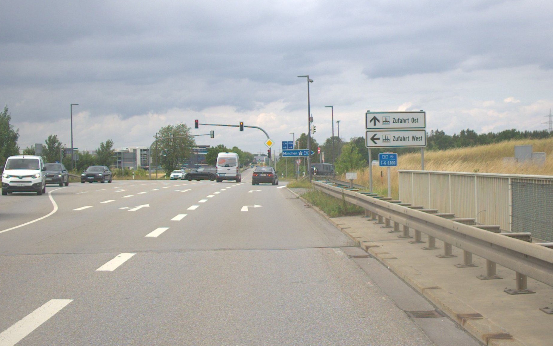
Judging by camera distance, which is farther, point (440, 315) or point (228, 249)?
point (228, 249)

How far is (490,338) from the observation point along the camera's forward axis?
8.38m

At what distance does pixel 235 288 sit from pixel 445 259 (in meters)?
3.88

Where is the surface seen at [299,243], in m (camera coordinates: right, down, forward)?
(0.44, 1.33, 19.50)

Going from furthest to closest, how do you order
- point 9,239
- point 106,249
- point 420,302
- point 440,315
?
point 9,239 → point 106,249 → point 420,302 → point 440,315

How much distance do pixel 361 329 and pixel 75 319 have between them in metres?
2.78

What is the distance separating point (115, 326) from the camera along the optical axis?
30.8 feet

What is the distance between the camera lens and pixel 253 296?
38.1 feet

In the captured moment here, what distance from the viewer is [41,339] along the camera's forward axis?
880cm

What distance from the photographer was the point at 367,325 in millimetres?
9460

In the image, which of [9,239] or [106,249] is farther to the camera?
[9,239]

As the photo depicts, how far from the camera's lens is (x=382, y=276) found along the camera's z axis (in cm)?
1363

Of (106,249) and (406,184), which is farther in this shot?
(406,184)

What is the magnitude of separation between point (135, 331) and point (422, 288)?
154 inches

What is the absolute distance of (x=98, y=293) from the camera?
11.8 meters

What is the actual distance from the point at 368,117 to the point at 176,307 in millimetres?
18891

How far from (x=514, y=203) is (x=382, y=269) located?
7.00 ft

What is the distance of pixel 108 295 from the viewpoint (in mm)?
11592

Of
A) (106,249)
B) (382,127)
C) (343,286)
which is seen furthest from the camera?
(382,127)

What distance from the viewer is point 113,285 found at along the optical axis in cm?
1261

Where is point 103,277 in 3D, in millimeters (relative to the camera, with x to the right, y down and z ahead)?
(-2319, 1387, 13720)

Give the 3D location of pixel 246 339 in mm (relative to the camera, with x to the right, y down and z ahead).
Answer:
(-261, 1434, 8896)

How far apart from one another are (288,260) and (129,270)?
2.75 metres
